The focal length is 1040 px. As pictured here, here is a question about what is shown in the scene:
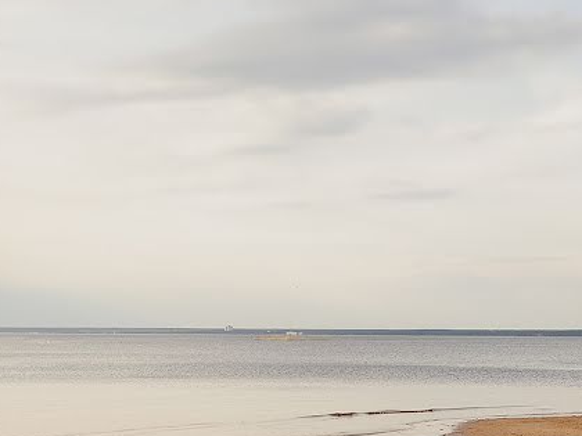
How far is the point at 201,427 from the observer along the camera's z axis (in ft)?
126

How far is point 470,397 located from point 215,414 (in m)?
16.3

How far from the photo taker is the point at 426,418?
4063 centimetres

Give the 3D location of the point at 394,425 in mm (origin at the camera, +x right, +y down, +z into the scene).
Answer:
(3742, 7520, 37509)

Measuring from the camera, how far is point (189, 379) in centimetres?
7864

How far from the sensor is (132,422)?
40.8 metres

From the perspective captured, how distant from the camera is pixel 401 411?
1758 inches

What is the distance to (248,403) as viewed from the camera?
51313mm

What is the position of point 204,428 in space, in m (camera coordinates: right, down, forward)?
(-3.05, 7.53, 37.73)

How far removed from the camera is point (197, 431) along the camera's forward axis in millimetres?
36680

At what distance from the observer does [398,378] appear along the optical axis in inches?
3098

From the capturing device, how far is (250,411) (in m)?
45.8

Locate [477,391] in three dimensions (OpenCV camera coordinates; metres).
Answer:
(11.11, 10.35, 61.41)
